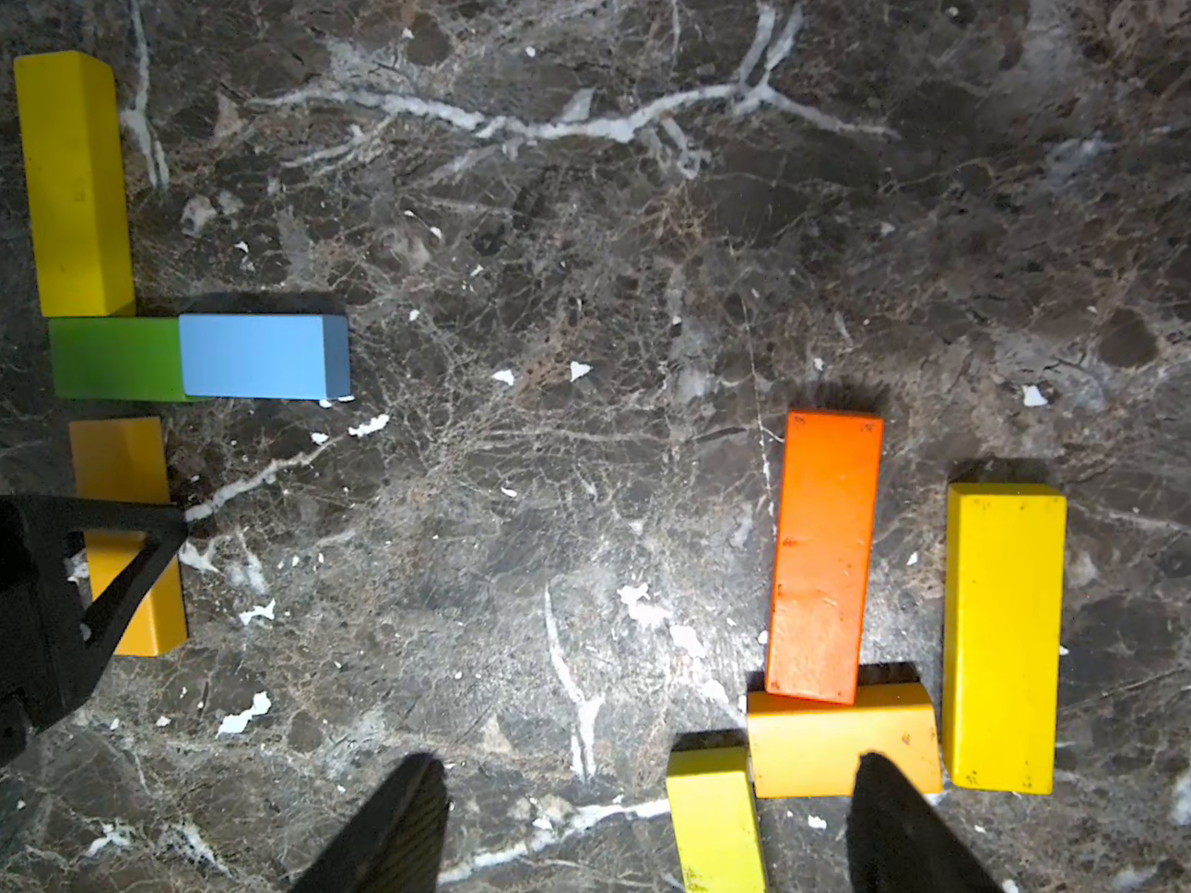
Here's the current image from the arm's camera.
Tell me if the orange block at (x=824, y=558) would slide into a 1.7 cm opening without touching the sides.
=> no
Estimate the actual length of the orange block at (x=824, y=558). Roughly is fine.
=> 9 cm
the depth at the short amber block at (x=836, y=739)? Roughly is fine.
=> 21 cm
